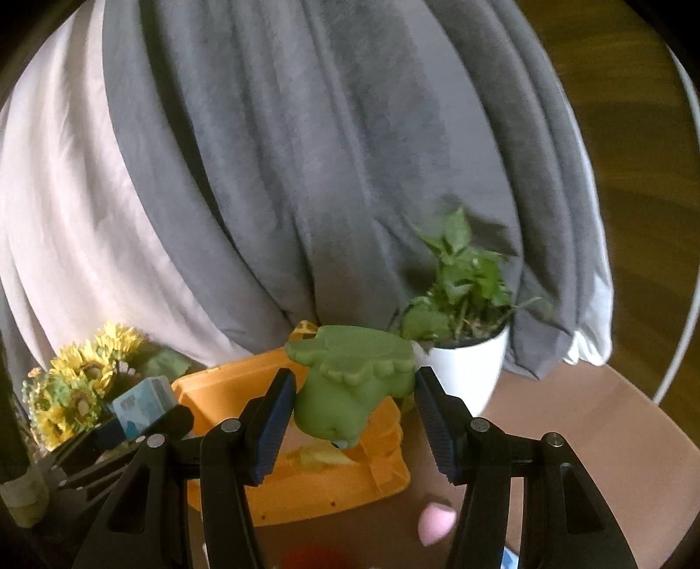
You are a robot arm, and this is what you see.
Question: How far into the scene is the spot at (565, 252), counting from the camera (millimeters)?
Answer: 263 mm.

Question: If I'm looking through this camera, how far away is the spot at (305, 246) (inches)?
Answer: 14 in.

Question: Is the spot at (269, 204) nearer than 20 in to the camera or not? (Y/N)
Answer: Y.

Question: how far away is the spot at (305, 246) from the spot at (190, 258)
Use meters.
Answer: 0.17 m.

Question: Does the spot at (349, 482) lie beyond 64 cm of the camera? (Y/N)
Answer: N.

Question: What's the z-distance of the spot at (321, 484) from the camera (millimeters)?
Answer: 270 mm.

